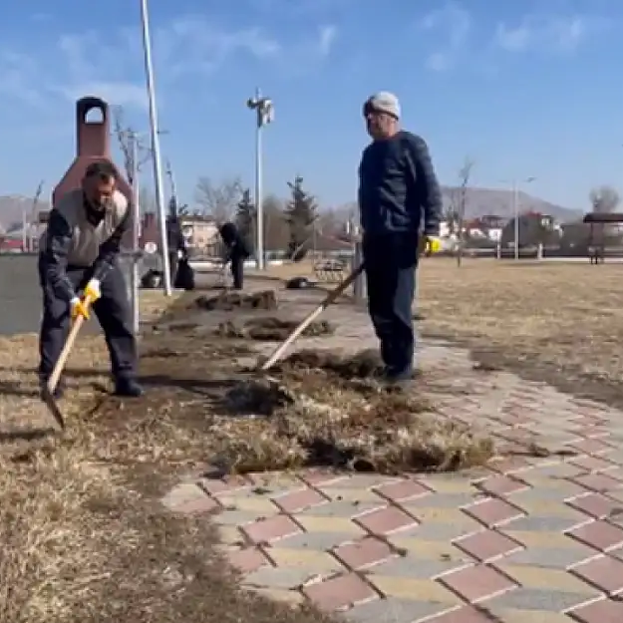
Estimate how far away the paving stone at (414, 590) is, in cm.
272.9
